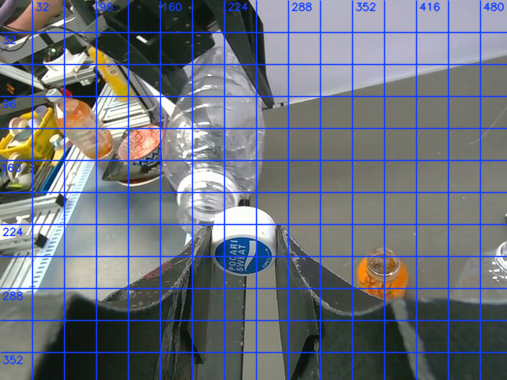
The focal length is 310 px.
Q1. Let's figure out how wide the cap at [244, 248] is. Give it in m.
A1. ~0.027 m

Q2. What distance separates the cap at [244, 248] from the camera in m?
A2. ~0.131 m

